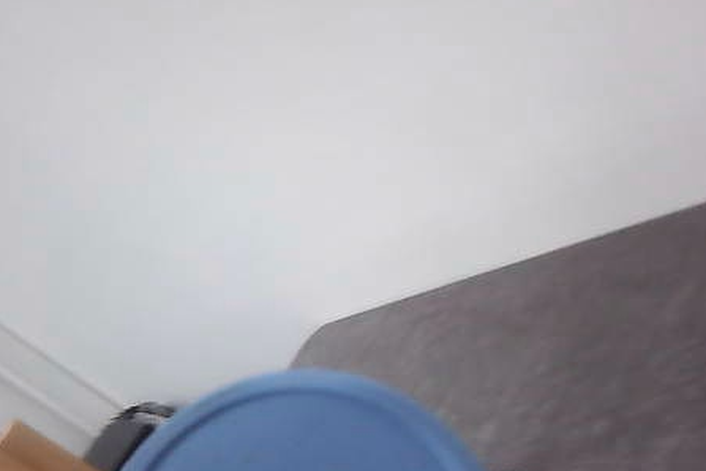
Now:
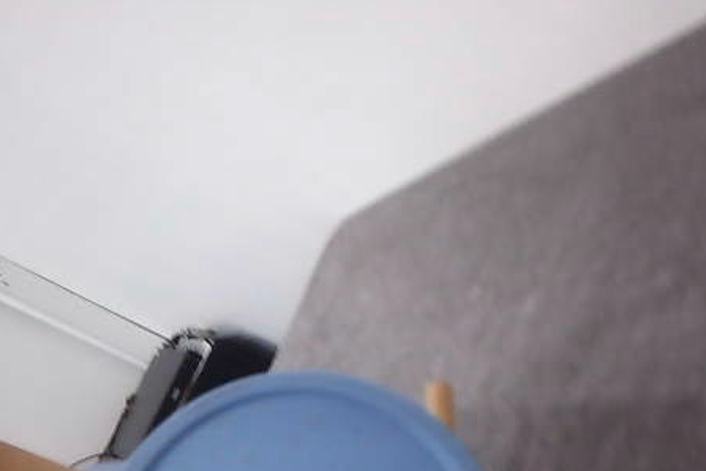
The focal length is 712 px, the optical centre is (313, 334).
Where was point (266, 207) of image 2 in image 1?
[249, 303]
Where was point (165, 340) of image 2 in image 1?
[119, 411]
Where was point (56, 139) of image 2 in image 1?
[61, 213]
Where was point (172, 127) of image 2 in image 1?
[177, 221]
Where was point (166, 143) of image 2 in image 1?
[167, 233]
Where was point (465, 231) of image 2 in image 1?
[434, 356]
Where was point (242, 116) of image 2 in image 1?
[245, 223]
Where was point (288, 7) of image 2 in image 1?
[305, 145]
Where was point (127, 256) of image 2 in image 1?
[102, 326]
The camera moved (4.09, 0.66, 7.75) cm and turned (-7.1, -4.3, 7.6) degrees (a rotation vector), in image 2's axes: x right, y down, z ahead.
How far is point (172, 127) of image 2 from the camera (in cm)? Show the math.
Same point in image 1: (177, 221)
Lens distortion: small
With the camera's turn undone = (177, 221) rotated by (7.1, 4.3, -7.6) degrees = (209, 146)
Disparity in x = 209 − 172 = 37 px
Pixels from centre = 209 − 313 = -104 px
Depth = (focal length × move right − pixels from centre × move ahead) / disparity = (712 × 4.09 − (-104) × 7.75) / 37 = (2912.08 − (-806)) / 37 = 3718.08 / 37 = 100.5 cm
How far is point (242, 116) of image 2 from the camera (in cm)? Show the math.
Same point in image 1: (245, 223)
Lens distortion: small
With the camera's turn undone = (245, 223) rotated by (7.1, 4.3, -7.6) degrees = (277, 138)
Disparity in x = 277 − 242 = 35 px
Pixels from centre = 277 − 313 = -36 px
Depth = (focal length × move right − pixels from centre × move ahead) / disparity = (712 × 4.09 − (-36) × 7.75) / 35 = (2912.08 − (-279)) / 35 = 3191.08 / 35 = 91.2 cm
